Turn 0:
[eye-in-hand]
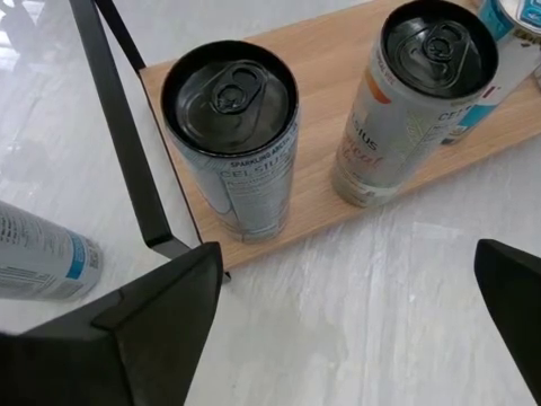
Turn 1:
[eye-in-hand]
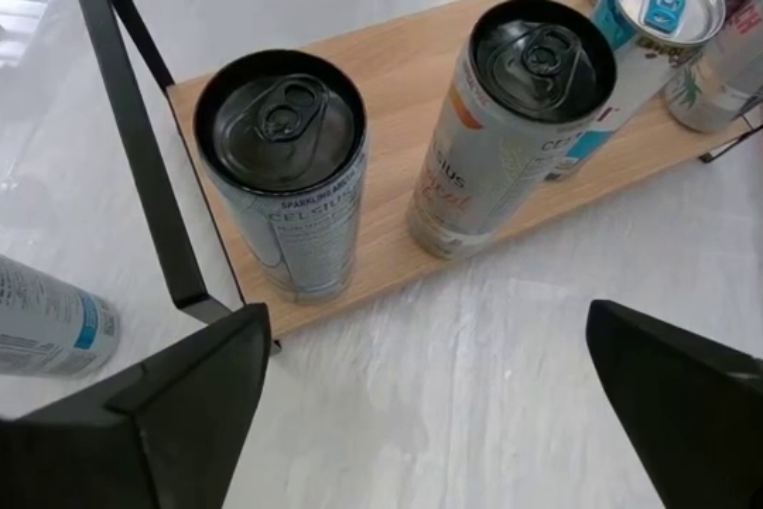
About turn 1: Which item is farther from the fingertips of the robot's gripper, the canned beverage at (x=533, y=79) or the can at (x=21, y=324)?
can
